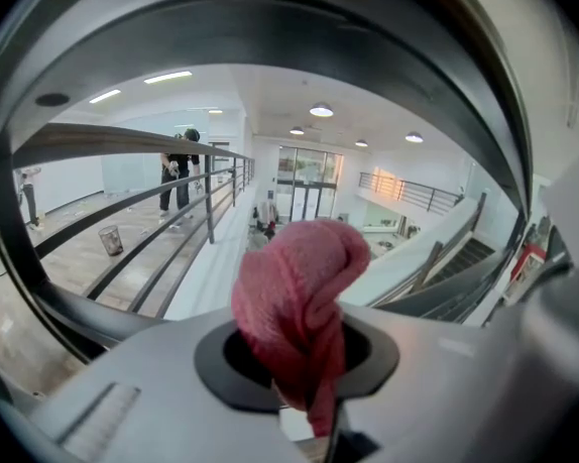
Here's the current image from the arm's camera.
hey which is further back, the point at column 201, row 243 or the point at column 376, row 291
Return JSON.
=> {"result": "point at column 376, row 291"}
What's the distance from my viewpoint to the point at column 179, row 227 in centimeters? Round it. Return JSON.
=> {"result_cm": 182}
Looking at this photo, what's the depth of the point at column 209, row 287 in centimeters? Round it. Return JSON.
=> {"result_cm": 91}
